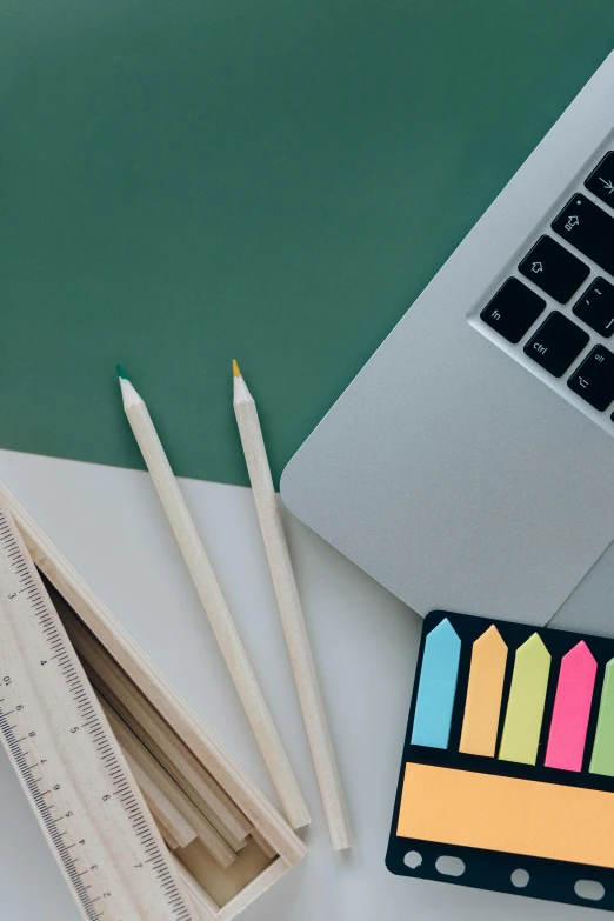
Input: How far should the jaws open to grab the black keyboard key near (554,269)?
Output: 20mm.
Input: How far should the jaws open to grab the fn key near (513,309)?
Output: 16mm.
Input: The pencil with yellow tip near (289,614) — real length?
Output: 184mm.
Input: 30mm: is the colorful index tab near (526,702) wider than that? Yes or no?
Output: No.
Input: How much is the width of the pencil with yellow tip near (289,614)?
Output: 7mm.
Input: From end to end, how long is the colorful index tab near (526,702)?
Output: 45mm.
